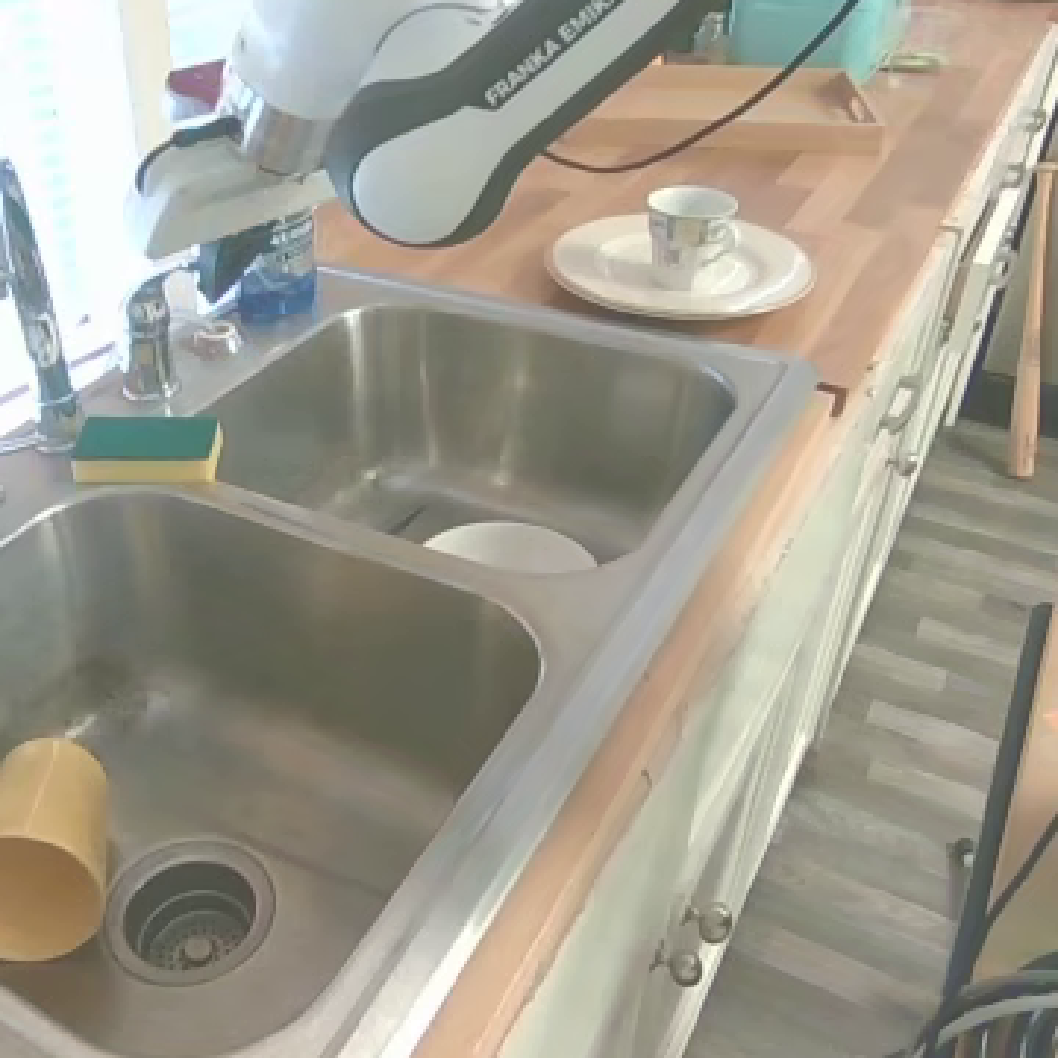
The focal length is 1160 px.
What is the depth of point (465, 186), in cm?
60.4
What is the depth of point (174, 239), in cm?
75.7
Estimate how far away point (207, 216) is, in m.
0.758
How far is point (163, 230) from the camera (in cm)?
74.0
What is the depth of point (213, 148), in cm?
72.4
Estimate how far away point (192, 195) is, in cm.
72.7
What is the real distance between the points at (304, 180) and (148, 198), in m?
0.123
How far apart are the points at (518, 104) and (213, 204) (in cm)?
24.9
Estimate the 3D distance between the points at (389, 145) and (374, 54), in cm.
10.4
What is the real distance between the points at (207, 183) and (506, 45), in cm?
23.8
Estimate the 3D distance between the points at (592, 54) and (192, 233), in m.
0.310
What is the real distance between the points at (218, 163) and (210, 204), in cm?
3.5
